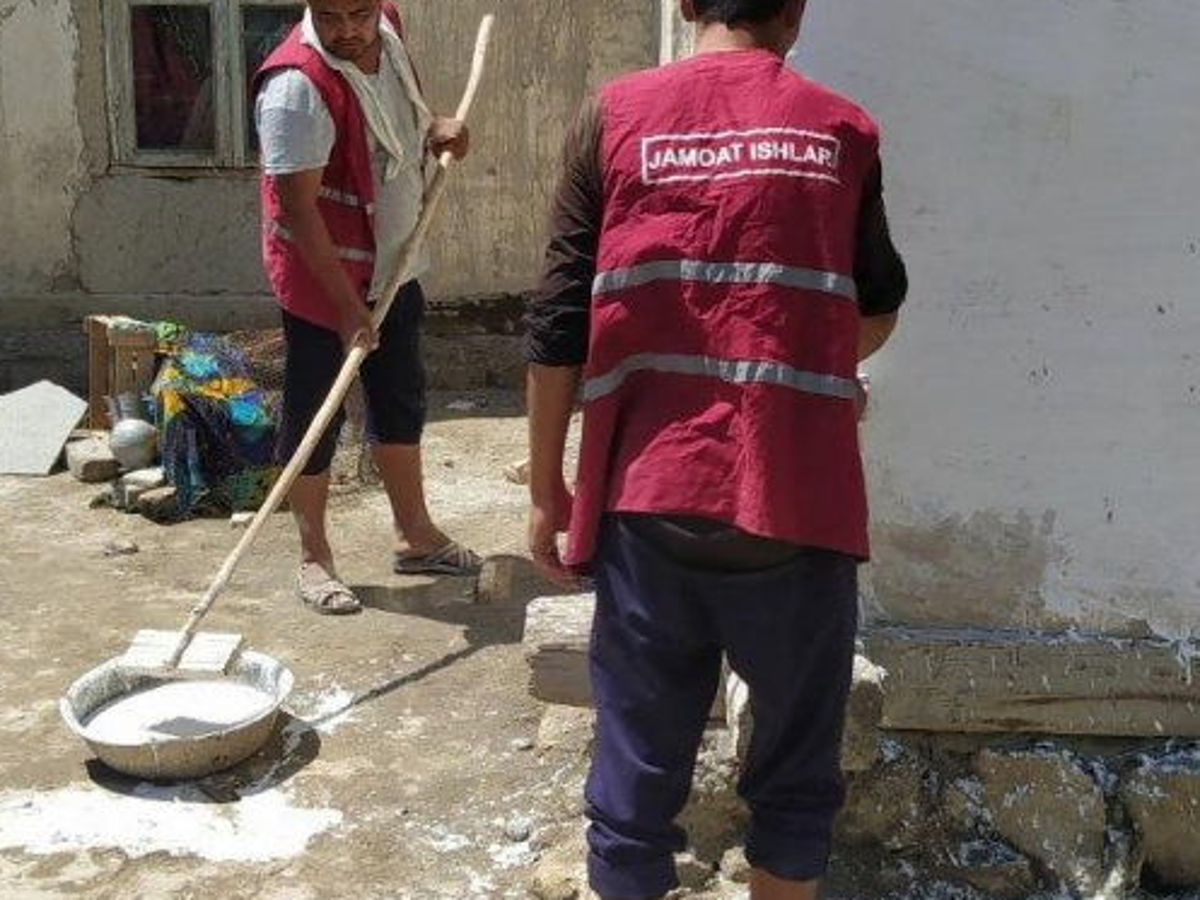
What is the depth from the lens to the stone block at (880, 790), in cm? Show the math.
Edge pixels: (891, 742), (891, 852)
Actual size parallel to the image plane ≈ 21.8 cm
Size in the image = 852 - 742 = 110 px
Focal length ≈ 1730 px
Distance from the camera = focal length × actual size / size in the image = 1730 × 21.8 / 110 = 342.9 cm
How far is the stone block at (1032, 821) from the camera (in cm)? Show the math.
Edge pixels: (1058, 751), (1059, 887)
Actual size parallel to the image plane ≈ 26.9 cm
Size in the image = √((1059 - 1058)² + (887 - 751)²) = 136 px
Distance from the camera = focal length × actual size / size in the image = 1730 × 26.9 / 136 = 342.2 cm
